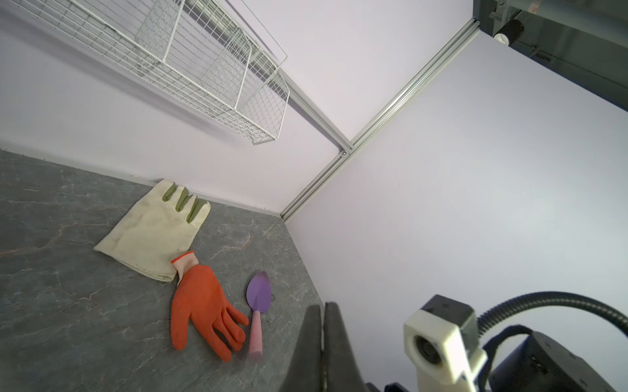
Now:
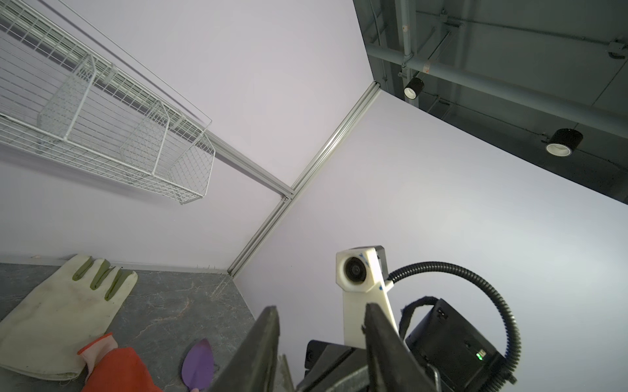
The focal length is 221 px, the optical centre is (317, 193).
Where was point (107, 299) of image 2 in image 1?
[188, 222]
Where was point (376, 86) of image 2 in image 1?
[474, 25]
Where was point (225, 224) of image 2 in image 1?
[283, 170]
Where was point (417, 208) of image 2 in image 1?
[500, 184]
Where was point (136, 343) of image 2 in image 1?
[211, 263]
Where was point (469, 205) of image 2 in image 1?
[574, 189]
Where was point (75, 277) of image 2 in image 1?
[164, 198]
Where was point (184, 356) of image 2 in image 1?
[248, 282]
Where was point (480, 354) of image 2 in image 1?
moved
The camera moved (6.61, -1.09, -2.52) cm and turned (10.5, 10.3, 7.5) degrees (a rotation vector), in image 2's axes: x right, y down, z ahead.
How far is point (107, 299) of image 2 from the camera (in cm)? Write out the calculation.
In image 1: (188, 222)
Lens distortion: small
Without the rotation = (188, 222) rotated by (-10.5, -10.3, -7.5) degrees = (128, 295)
Disparity in x = 128 − 107 = 21 px
Pixels from centre = 128 − 317 = -189 px
Depth = (focal length × move right − pixels from centre × move ahead) / disparity = (221 × 6.61 − (-189) × (-2.52)) / 21 = (1460.81 − 476.28) / 21 = 984.53 / 21 = 46.9 cm
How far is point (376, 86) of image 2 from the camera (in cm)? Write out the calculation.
In image 1: (474, 25)
Lens distortion: small, but non-square pixels can throw off triangulation
Depth ≈ 92.1 cm
